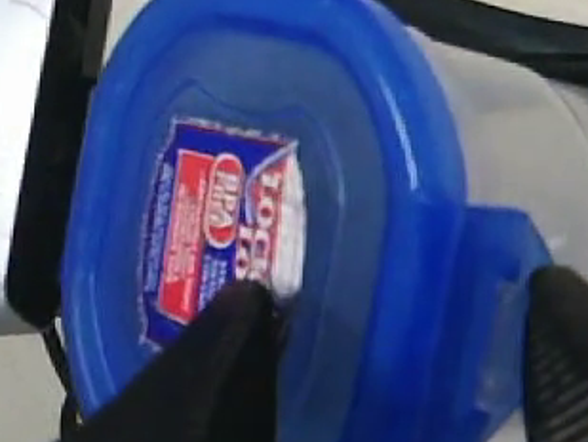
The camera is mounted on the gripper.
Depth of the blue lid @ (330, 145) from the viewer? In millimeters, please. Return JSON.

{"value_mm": 117}

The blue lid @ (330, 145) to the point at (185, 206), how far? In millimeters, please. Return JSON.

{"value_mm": 30}

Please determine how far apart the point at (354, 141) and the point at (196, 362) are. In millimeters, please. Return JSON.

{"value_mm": 34}

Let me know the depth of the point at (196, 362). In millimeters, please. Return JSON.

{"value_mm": 94}

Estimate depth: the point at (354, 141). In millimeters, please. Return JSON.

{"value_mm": 113}

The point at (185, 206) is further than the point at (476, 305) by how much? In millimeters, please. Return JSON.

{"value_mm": 27}

